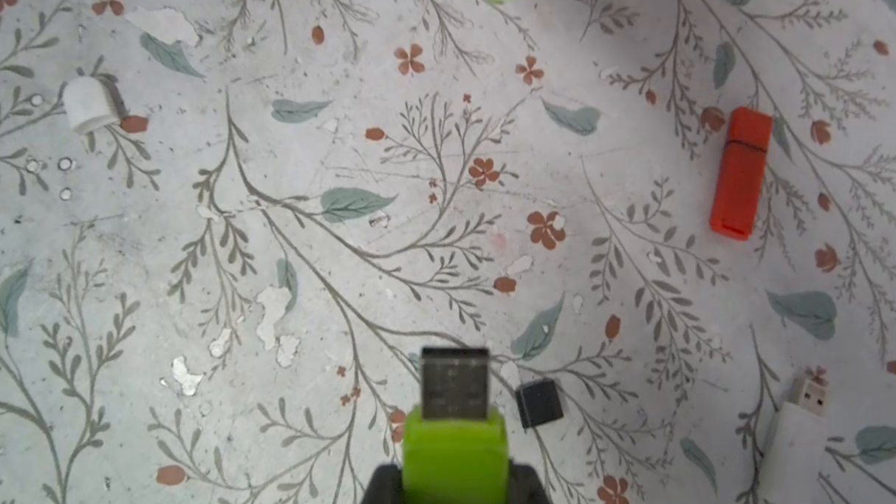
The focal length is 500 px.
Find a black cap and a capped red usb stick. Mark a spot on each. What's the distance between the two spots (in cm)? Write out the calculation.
Black cap: at (539, 402), depth ≈ 20.0 cm
Capped red usb stick: at (741, 171), depth ≈ 22.2 cm
Gap across the image ≈ 12.9 cm
Depth gap = 22.2 − 20.0 = 2.2 cm
Distance = √(gap across the image² + depth gap²) = √(12.9² + 2.2²) = 13.1 cm
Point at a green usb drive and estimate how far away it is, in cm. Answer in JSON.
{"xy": [454, 500], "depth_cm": 8.8}
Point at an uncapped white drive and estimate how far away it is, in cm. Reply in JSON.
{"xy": [791, 447], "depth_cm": 20.3}
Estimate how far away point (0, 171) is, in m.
0.203
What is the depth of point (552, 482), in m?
0.203
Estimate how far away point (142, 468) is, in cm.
19.1
